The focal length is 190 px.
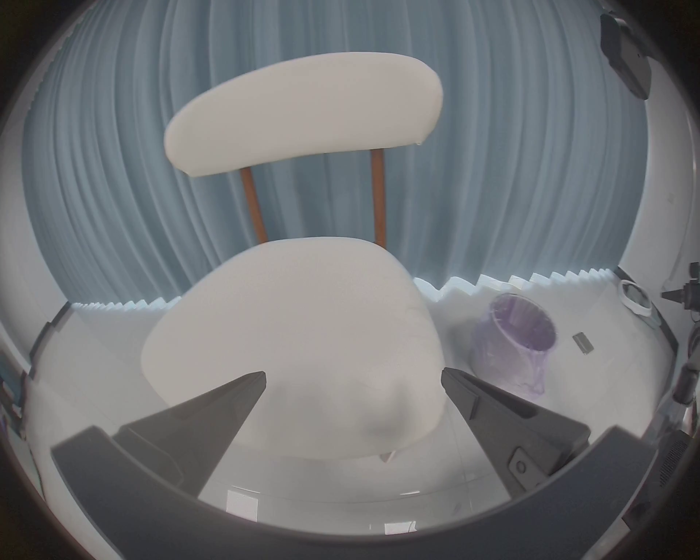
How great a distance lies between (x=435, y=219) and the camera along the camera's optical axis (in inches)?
28.32

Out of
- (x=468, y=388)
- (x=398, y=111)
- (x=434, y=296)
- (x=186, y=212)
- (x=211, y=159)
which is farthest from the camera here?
(x=434, y=296)

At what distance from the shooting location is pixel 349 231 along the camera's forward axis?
2.239 ft

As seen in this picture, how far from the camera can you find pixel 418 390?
143 millimetres

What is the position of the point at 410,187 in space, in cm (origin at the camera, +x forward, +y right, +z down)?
(56.5, 19.6, -30.3)

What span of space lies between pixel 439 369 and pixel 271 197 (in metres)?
0.71

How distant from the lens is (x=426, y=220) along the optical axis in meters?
0.74

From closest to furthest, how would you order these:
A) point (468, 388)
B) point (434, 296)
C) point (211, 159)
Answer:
point (468, 388)
point (211, 159)
point (434, 296)

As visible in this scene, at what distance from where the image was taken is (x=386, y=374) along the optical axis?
158mm

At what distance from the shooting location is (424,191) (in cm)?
63.6

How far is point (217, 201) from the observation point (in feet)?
1.86

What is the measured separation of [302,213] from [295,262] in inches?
13.77

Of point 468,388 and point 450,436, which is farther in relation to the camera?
point 450,436

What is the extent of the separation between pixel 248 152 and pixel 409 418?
48.3 centimetres

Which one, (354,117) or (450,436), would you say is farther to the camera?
(450,436)

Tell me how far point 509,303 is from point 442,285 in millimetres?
346

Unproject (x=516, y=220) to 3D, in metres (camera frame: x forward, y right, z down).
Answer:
(0.679, 0.769, -0.279)

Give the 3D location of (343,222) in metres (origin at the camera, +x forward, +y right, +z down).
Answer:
(0.684, -0.026, -0.213)

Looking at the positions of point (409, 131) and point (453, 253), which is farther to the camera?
point (453, 253)

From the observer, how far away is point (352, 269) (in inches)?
11.55

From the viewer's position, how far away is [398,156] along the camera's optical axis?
1.748 feet

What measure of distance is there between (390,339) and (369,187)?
55.4 cm

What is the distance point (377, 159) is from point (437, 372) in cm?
37.7
